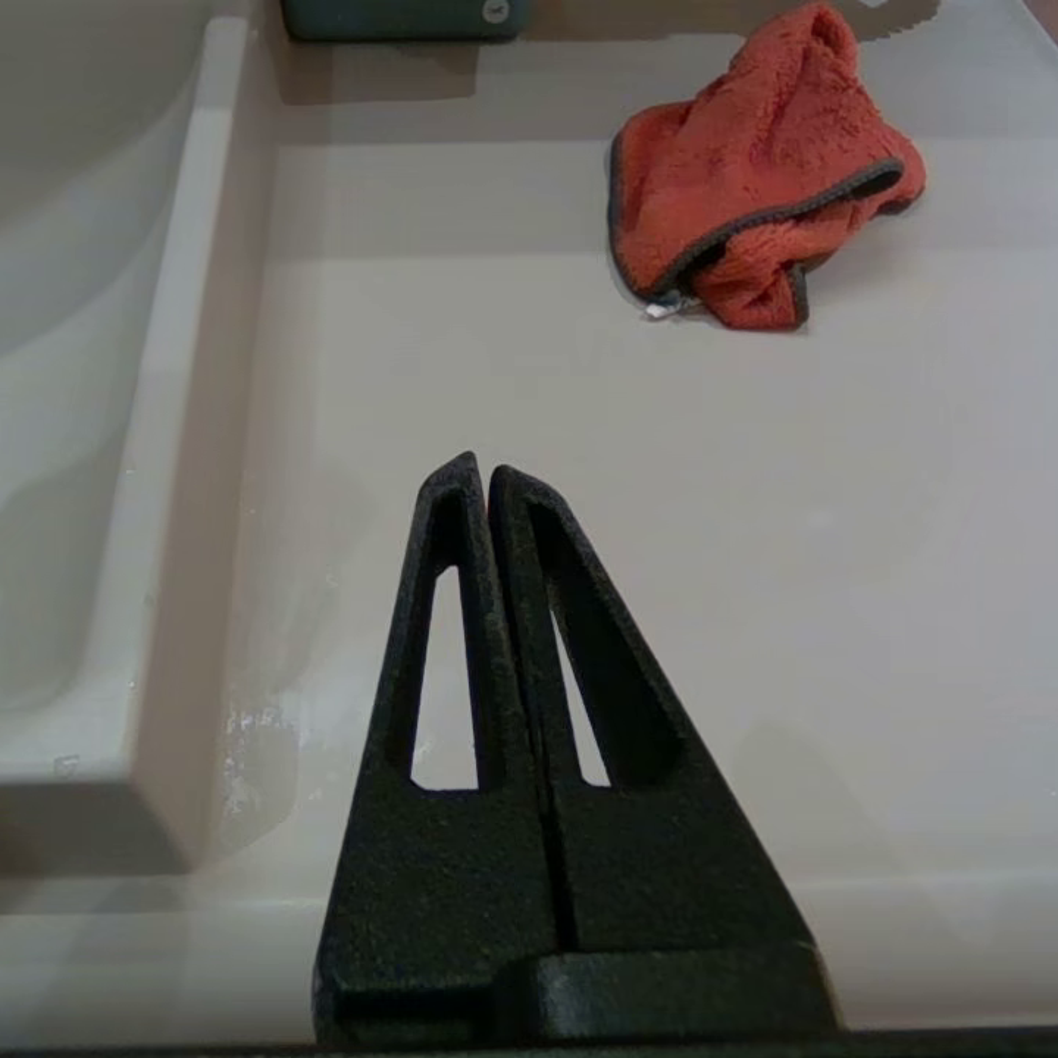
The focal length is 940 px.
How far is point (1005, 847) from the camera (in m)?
0.23
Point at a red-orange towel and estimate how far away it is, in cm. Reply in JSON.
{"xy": [756, 171], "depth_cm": 33.4}
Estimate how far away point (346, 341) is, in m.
0.34
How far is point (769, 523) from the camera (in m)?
0.29
